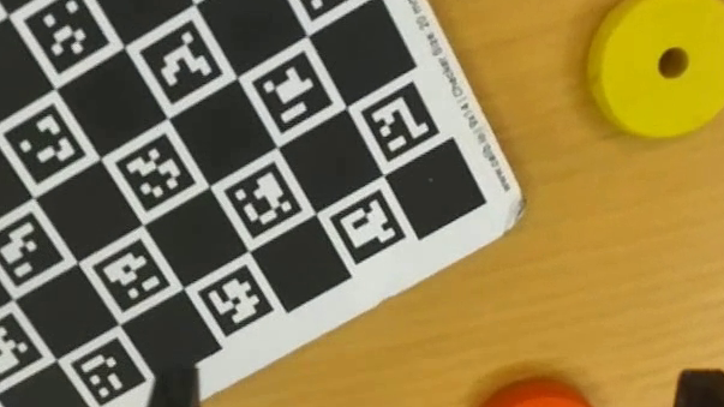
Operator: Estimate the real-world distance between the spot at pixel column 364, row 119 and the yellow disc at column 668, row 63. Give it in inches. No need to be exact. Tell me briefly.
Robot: Somewhere around 3 in.
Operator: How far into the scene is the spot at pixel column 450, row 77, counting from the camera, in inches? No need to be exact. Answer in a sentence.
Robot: The camera is 9 in from the spot at pixel column 450, row 77.
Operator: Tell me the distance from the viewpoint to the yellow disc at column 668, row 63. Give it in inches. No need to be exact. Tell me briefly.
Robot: About 9 in.
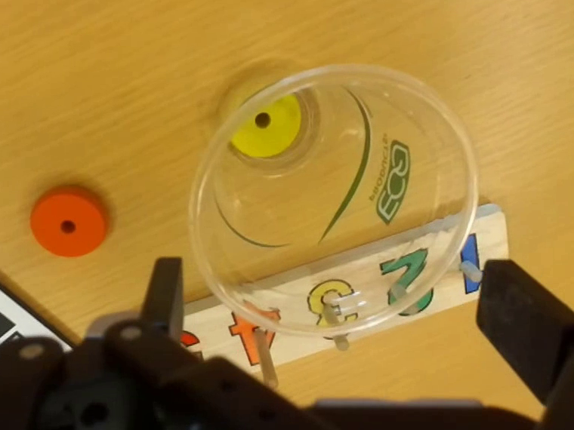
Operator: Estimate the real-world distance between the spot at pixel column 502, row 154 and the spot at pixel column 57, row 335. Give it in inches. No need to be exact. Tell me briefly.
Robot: Somewhere around 10 in.
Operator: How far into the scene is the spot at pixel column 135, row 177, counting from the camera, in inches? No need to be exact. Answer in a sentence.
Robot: The camera is 11 in from the spot at pixel column 135, row 177.
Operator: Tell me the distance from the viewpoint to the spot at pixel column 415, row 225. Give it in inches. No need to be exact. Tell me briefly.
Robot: About 12 in.
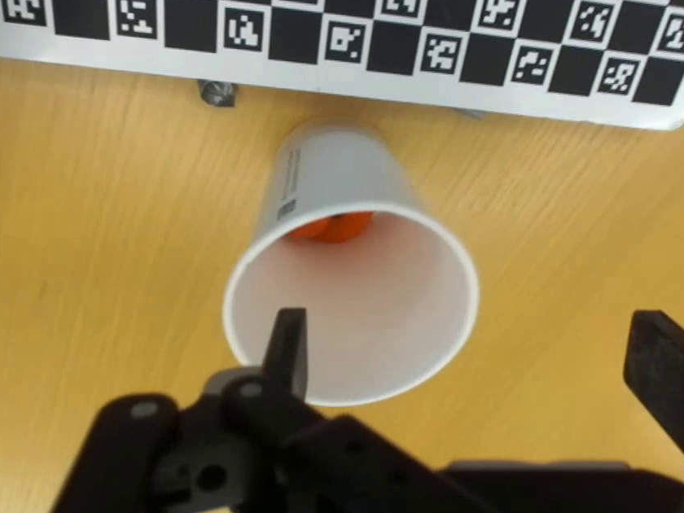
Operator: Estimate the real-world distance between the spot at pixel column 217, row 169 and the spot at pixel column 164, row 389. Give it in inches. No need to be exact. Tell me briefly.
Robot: Somewhere around 6 in.
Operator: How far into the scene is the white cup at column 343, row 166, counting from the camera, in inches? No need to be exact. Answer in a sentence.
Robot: The camera is 8 in from the white cup at column 343, row 166.
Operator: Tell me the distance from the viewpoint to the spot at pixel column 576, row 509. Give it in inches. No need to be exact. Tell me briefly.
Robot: About 3 in.
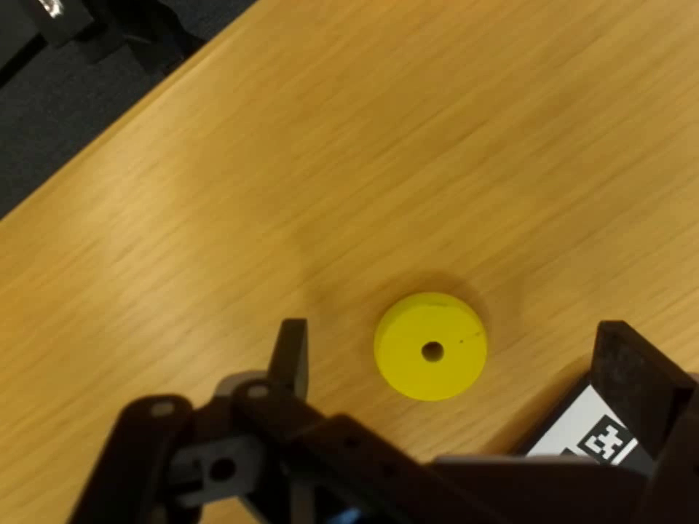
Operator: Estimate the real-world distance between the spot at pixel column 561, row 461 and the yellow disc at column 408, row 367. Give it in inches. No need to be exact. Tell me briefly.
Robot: Somewhere around 3 in.
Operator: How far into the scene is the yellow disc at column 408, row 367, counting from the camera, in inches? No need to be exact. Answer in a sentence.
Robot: The camera is 7 in from the yellow disc at column 408, row 367.
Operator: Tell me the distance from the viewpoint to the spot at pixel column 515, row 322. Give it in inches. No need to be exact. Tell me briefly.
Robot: About 7 in.
